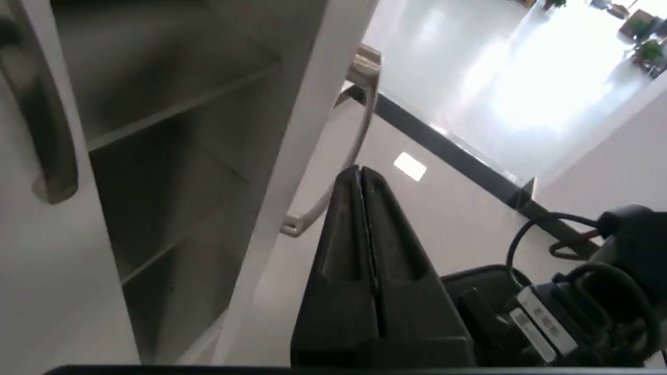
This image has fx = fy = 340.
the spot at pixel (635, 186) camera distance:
41.7 in
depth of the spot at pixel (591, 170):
43.9 in
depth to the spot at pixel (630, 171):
41.6 in
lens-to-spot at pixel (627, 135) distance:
40.5 in
